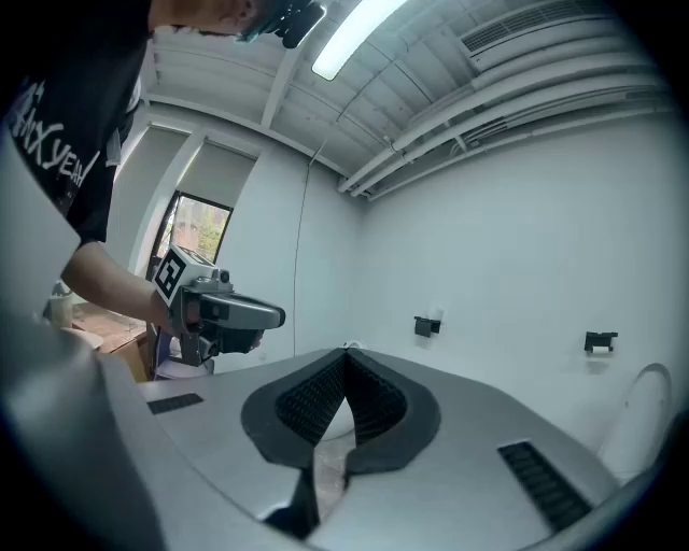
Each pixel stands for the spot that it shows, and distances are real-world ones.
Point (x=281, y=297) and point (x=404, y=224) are 149 centimetres apart.
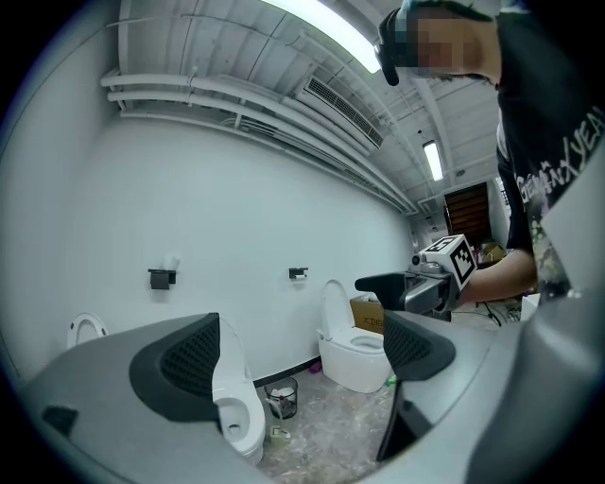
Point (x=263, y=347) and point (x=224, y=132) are 218 centimetres apart.
